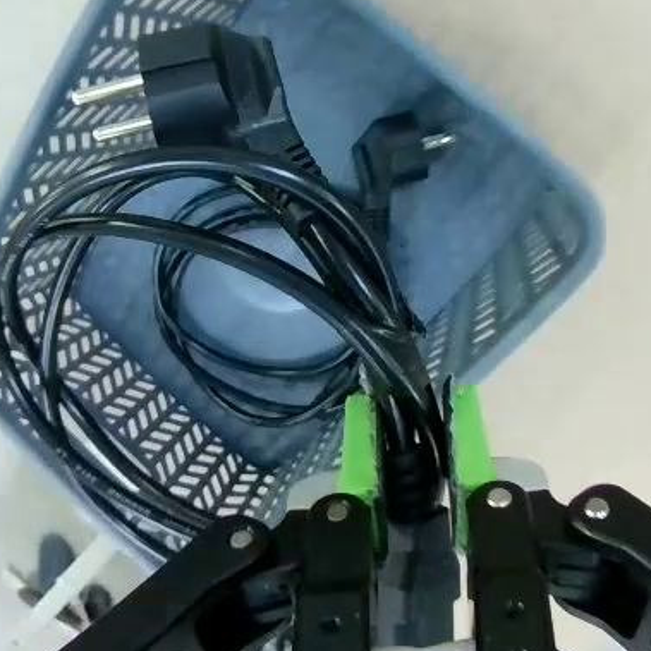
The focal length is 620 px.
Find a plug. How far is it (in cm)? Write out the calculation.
Location: (397, 152)
Endpoints: (357, 141), (412, 181)
Apparent size = sqrt((412 - 357)^2 + (181 - 141)^2) = 68 px
Actual size: about 3.4 cm
Distance = focal length * actual size / apparent size = 620 * 3.4 / 68 = 31.0 cm
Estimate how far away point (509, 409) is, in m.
0.36
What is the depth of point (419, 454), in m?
0.14
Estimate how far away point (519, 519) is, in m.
0.09
